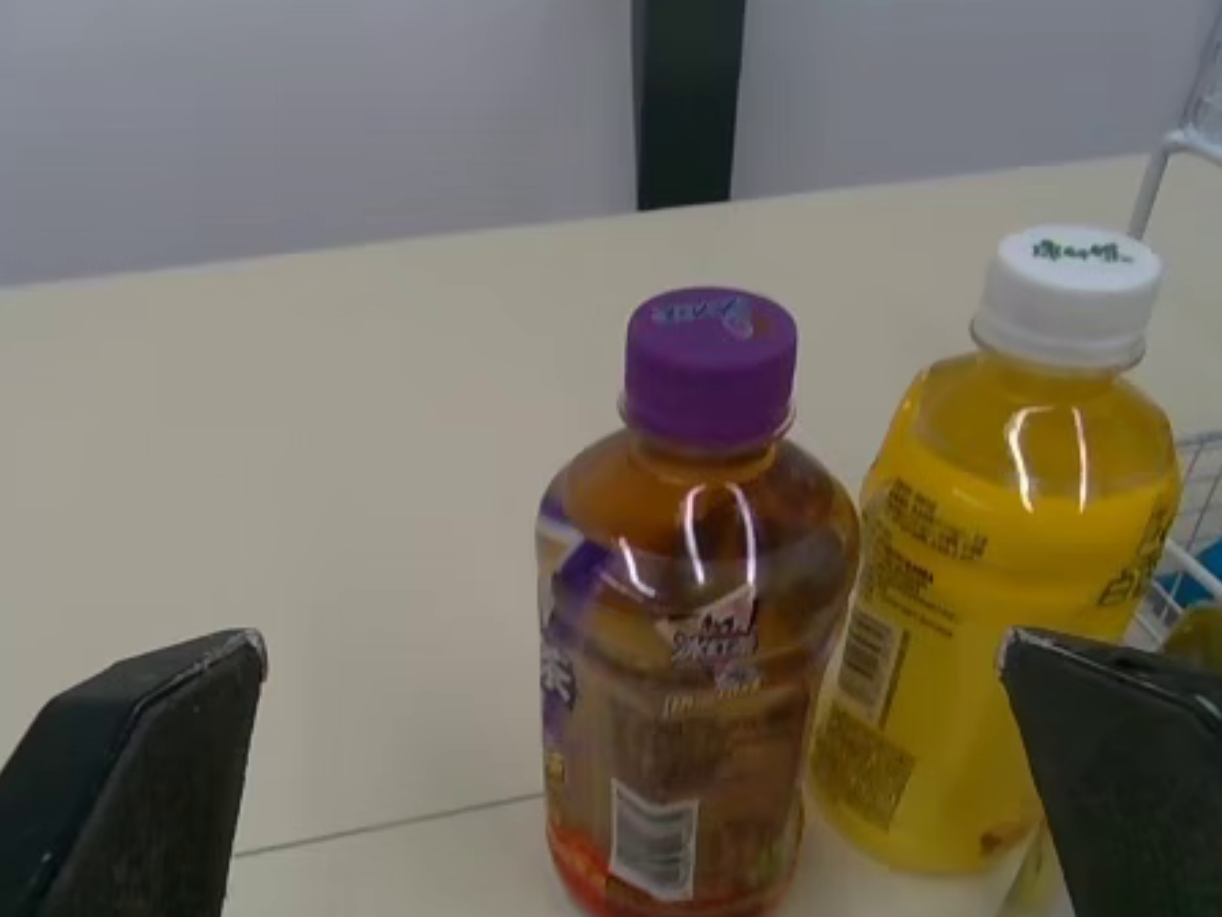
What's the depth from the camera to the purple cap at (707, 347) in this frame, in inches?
approx. 7.1 in
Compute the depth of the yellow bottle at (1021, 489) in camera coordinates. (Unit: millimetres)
approx. 202 mm
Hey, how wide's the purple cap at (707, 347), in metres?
approx. 0.028 m
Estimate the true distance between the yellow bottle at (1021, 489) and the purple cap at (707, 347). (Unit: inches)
approx. 2.8 in
